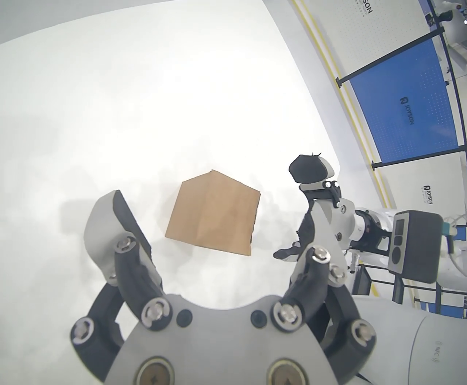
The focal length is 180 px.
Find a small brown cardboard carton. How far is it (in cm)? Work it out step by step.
Position in the image: (214, 209)
Endpoints: (207, 248), (223, 174)
Size in the image = √((223 − 207)² + (248 − 174)²) = 76 px
Real size ≈ 7.7 cm
Distance = focal length × real size ÷ size in the image = 180 × 7.7 ÷ 76 = 18.2 cm
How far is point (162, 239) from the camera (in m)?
0.226
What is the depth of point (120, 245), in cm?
7.4
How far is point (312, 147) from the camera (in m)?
0.500
